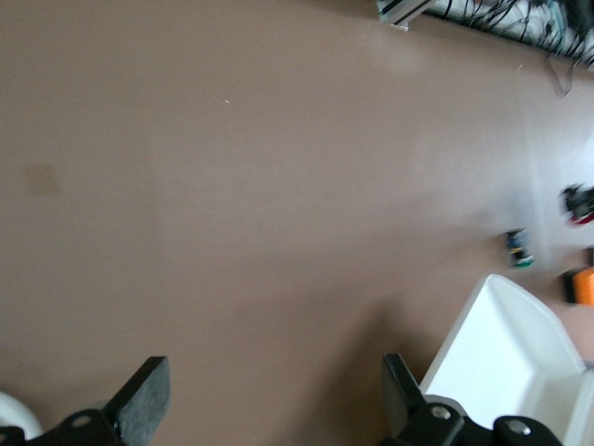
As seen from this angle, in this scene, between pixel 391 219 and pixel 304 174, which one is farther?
pixel 391 219

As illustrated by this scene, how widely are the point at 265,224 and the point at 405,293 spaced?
276 millimetres

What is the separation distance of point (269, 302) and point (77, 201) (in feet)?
0.798

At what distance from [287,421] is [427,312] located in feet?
0.989

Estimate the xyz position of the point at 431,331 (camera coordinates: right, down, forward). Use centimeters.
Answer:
(22.7, 18.0, 62.1)

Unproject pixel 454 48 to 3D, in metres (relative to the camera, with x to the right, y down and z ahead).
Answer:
(0.309, -0.357, 0.714)

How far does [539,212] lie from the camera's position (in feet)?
2.826

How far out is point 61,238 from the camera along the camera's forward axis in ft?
1.132

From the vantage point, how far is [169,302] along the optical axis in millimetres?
395

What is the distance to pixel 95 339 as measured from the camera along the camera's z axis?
0.354 metres

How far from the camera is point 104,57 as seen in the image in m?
0.375

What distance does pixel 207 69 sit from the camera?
43.5cm

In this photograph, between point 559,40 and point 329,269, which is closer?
point 329,269

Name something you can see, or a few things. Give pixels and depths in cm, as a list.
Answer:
- green-capped switch (518, 248): 76.2 cm
- orange box (579, 284): 85.8 cm

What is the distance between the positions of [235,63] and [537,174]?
30.83 inches

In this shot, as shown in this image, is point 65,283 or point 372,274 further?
point 372,274

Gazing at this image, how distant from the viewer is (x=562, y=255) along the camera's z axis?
2.998 ft

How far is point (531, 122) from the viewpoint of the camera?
2.844 feet
